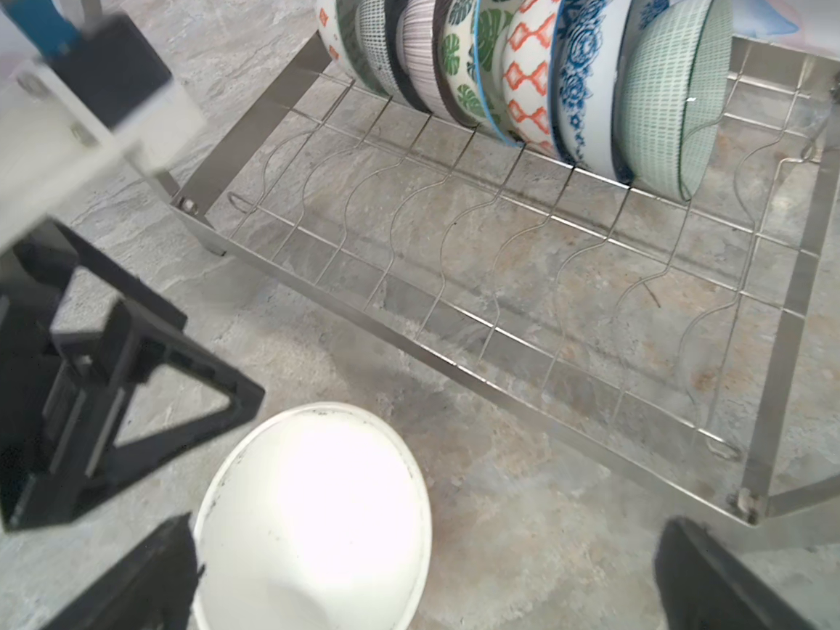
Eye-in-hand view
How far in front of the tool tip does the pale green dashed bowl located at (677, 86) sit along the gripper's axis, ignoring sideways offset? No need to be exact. To be level with the pale green dashed bowl located at (677, 86), the gripper must still advance 8 in.
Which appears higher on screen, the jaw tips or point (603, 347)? In the image, point (603, 347) appears higher than the jaw tips.
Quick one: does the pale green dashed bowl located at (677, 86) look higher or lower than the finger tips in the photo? The pale green dashed bowl located at (677, 86) is higher in the photo.
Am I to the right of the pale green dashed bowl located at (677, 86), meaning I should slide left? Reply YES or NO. NO
